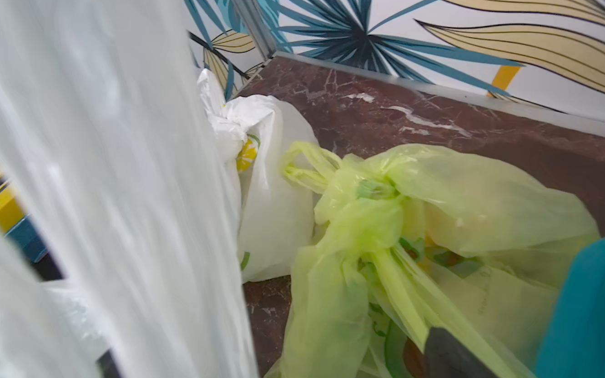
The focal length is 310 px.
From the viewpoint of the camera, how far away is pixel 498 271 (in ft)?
0.722

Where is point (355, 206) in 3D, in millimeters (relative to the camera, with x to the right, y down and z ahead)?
(36, 10, 216)

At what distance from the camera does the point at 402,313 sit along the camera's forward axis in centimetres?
18.9

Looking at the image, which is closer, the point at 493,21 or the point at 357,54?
the point at 493,21

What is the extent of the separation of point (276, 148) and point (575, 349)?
9.79 inches

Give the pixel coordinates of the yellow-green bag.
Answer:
[469,192]

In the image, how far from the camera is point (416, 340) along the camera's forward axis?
180mm

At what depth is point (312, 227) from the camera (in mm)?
327

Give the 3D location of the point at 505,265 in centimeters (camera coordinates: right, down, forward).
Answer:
(13.7, 4.8, 22.2)

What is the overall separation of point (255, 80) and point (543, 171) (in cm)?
52.5

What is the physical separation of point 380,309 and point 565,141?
0.865 feet

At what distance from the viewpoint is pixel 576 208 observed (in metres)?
0.210

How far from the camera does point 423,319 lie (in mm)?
181

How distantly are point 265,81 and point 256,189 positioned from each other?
1.278 ft

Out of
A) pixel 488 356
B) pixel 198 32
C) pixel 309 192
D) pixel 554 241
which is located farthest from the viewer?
pixel 198 32

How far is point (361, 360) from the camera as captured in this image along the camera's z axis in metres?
0.233

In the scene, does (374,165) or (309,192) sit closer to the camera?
(374,165)

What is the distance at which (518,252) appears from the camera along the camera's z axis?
21.6 centimetres
